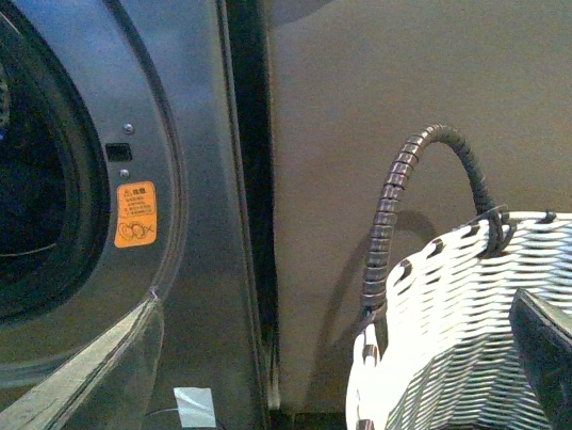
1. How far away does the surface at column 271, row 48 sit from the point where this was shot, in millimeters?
~307 millimeters
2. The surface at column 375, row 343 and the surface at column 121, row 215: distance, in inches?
~9.8 inches
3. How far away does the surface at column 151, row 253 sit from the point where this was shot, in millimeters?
~380 millimeters
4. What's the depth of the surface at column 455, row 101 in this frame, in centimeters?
~31.5 centimeters
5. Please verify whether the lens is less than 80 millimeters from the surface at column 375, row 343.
No
